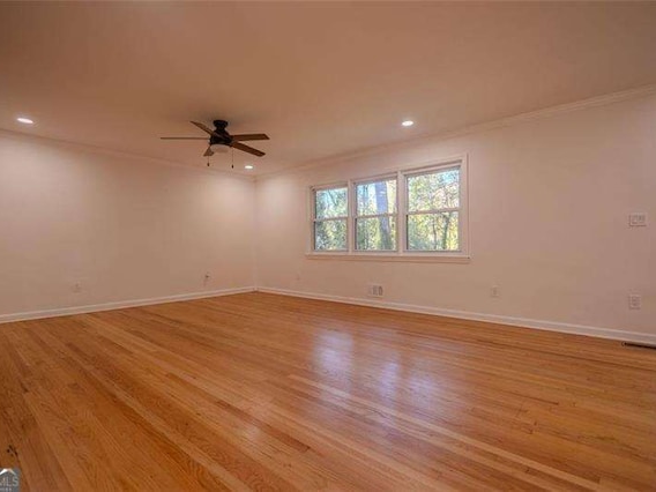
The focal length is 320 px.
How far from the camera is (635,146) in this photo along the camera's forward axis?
3.34 metres

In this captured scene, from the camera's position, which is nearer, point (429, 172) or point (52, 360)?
point (52, 360)

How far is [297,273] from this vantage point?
6.33 m

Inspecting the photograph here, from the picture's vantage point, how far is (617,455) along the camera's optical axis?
1.57m

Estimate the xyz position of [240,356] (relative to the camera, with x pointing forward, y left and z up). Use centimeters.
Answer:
(290, 81, -102)

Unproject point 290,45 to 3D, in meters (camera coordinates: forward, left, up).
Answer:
(2.47, 0.30, 1.56)

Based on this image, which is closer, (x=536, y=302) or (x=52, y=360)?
(x=52, y=360)

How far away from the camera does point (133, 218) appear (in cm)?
525

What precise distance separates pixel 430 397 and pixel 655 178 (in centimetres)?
326

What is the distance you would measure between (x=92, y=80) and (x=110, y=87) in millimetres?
149

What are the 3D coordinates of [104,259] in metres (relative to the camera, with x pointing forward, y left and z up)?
(4.95, 3.57, -0.21)

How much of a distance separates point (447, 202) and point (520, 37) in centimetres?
236

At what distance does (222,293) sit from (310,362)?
421cm

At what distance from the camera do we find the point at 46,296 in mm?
4408

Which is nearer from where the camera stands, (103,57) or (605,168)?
(103,57)

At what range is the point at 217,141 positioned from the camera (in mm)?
3732

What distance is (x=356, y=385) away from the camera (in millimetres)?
2309

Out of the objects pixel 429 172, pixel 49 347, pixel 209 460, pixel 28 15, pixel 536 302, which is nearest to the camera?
pixel 209 460

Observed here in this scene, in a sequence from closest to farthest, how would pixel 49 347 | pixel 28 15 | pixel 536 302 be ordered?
pixel 28 15 → pixel 49 347 → pixel 536 302

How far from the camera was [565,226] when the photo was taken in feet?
12.1

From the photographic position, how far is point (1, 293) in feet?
13.3

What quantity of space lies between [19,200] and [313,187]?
4.42 m

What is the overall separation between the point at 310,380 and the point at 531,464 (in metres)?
1.39
